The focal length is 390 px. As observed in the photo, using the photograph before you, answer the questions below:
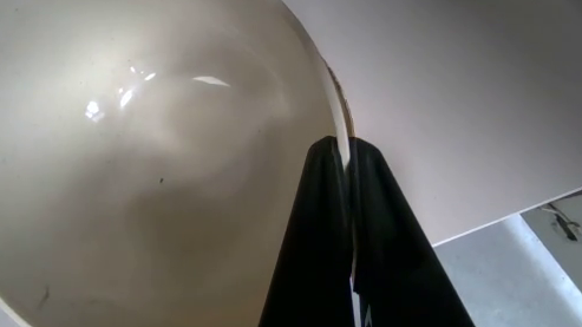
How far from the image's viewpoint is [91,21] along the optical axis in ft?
0.509

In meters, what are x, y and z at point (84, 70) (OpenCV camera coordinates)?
(-0.087, -0.039, 0.167)

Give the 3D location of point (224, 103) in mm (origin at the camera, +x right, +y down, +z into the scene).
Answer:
(-30, -27, 178)

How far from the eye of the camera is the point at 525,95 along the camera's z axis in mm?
161

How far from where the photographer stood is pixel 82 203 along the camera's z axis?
6.84 inches

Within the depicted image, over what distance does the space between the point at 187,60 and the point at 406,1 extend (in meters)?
0.110

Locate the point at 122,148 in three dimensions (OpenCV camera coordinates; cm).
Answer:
(-7.7, -0.7, 18.2)

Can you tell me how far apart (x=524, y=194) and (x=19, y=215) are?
0.203m

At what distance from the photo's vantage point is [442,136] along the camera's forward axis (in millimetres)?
171

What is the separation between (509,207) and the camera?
0.512 feet

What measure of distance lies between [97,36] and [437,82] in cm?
14.8

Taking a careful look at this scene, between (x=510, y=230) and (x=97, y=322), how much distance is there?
1.663 ft

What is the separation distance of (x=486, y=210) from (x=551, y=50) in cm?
7.5

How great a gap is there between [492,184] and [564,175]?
0.028m

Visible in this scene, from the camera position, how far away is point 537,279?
482 mm

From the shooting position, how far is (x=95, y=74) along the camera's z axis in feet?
0.558

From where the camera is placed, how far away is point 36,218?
0.162 meters

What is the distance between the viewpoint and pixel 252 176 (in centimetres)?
17.7
